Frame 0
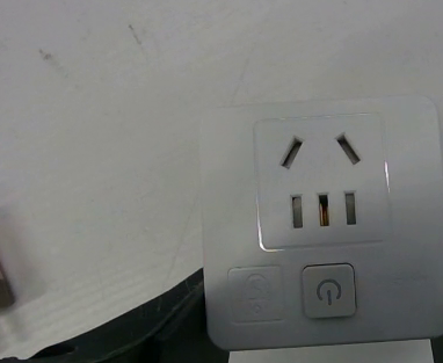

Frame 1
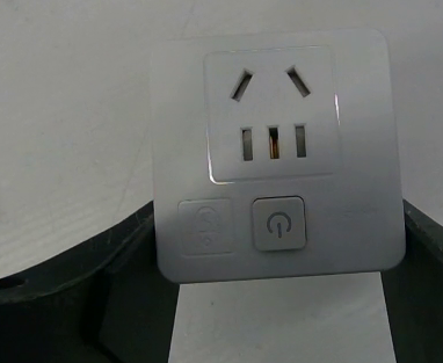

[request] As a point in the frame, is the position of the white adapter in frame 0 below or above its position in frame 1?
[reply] below
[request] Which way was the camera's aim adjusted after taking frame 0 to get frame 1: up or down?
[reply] down
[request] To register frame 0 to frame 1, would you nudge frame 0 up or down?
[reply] up
